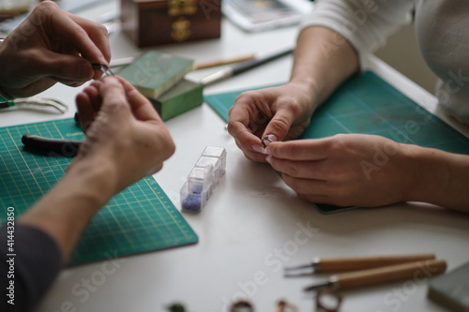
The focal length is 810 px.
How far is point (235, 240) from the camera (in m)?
0.788
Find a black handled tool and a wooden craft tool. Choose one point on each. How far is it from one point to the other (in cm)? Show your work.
Black handled tool: at (52, 145), depth ≈ 88.8 cm
Wooden craft tool: at (353, 263), depth ≈ 74.8 cm
Offset across the image ≈ 32.9 cm
Depth offset = 88.8 - 74.8 = 14.0 cm
Total distance = √(offset across the image² + depth offset²) = √(32.9² + 14.0²) = 35.8 cm
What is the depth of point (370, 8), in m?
1.111
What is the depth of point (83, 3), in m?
1.297
